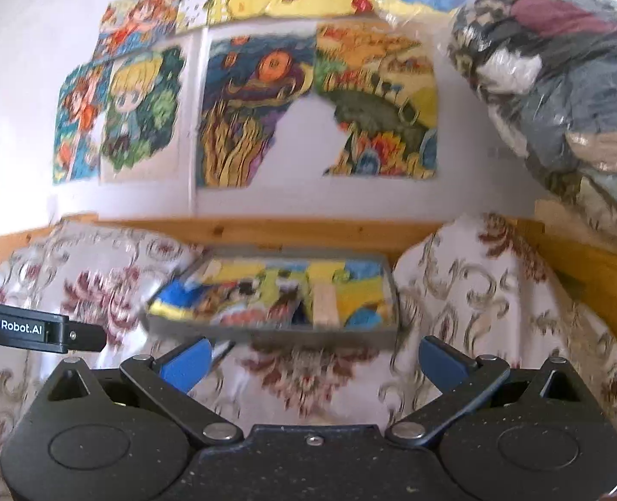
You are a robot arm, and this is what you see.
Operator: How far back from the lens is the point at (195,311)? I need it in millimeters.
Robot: about 465 mm
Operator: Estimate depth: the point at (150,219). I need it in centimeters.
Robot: about 65.6 cm
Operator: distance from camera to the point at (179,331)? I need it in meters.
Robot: about 0.419 m
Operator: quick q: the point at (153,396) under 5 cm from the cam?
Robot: no
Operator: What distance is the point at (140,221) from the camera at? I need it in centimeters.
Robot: about 65.4 cm
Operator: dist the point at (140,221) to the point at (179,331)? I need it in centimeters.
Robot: about 35.6 cm
